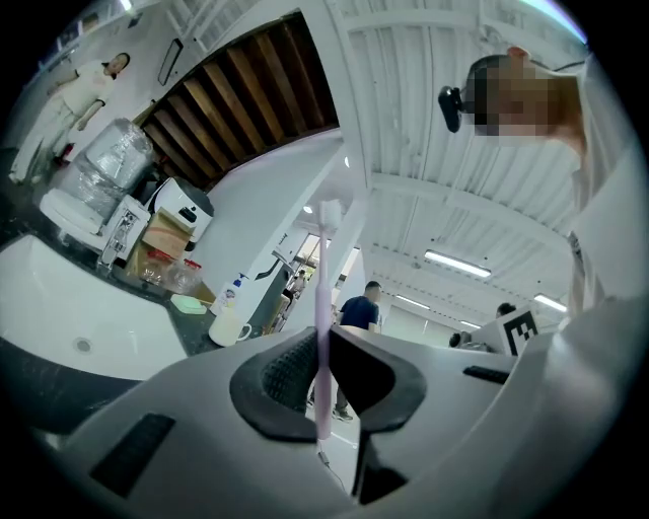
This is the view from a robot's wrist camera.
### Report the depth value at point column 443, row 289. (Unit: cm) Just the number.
363

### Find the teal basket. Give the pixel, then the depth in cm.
Teal basket not visible.

